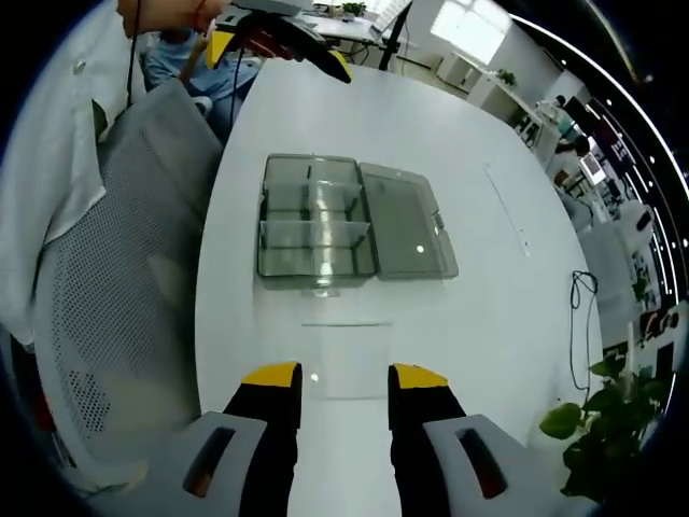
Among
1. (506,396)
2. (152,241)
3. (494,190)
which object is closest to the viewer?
(152,241)

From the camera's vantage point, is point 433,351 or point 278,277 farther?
point 433,351

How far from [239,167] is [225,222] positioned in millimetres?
98

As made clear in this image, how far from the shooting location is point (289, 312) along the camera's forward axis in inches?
9.06

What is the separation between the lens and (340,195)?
263 mm

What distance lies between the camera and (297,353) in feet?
0.707

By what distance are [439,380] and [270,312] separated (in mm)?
186

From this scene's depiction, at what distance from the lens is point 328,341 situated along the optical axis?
22.8cm

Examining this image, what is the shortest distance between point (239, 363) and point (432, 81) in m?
4.530

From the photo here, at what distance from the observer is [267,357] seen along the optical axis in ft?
0.679

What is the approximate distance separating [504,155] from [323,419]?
0.835 metres

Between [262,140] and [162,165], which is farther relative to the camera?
[262,140]

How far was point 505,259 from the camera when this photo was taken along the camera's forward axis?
346mm

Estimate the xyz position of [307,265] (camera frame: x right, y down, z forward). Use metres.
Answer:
(-0.042, 0.002, 0.254)

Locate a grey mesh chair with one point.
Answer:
[128, 268]

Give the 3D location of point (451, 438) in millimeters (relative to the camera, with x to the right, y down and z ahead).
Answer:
(31, 51, 46)

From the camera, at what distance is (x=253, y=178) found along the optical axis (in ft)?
0.936

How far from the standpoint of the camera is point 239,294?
224mm
